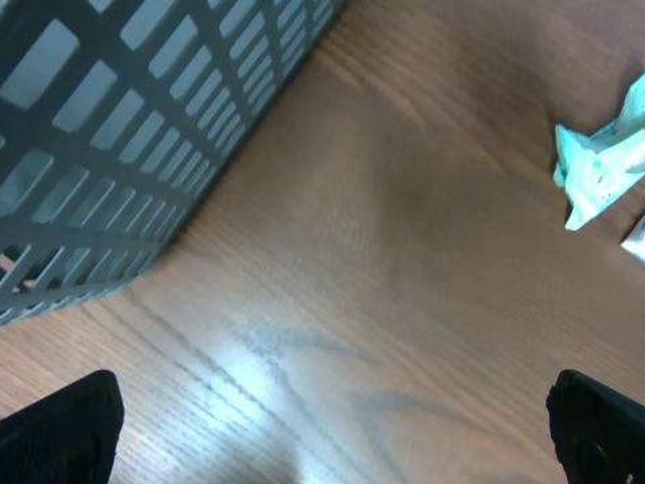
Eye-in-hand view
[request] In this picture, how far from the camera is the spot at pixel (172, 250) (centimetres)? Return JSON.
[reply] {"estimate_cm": 35.0}
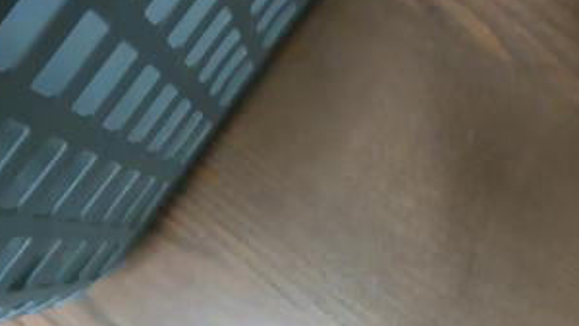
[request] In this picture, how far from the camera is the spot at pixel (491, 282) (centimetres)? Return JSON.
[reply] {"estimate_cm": 32.5}
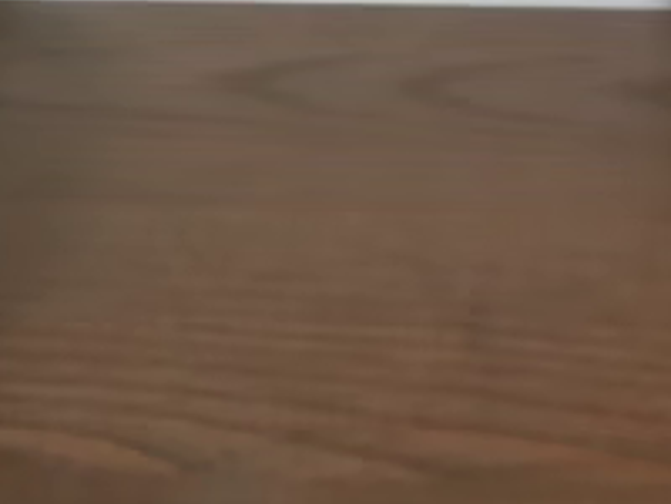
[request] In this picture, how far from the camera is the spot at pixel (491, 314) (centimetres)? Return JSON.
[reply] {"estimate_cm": 39.1}
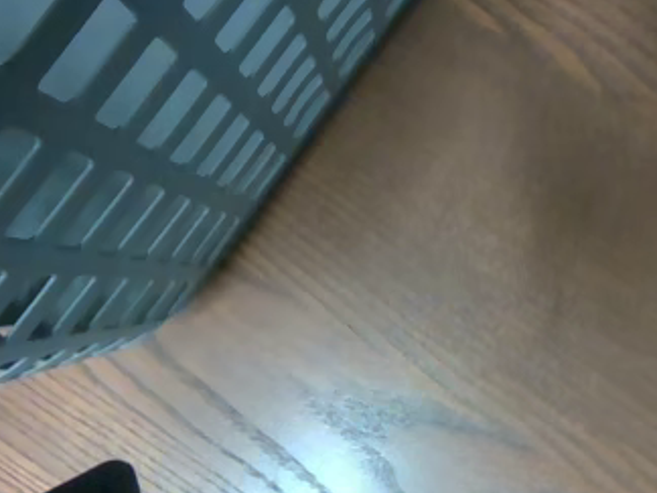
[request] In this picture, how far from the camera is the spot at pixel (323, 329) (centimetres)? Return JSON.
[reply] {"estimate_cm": 35.6}
